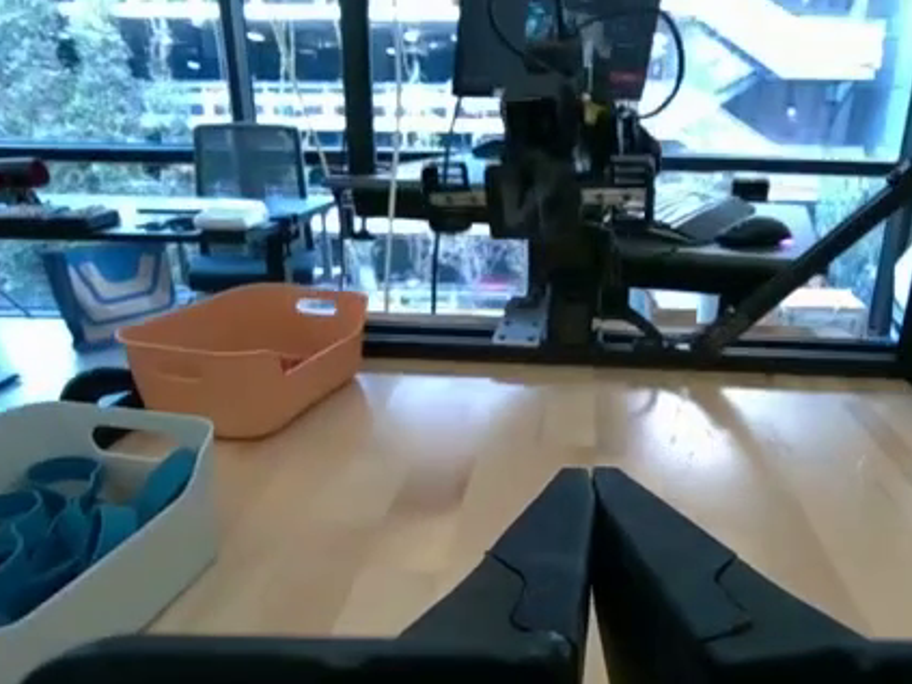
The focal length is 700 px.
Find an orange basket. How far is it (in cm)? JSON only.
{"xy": [238, 359], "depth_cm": 52.1}
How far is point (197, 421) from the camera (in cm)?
40.1
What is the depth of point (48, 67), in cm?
314.2
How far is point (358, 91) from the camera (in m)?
1.115
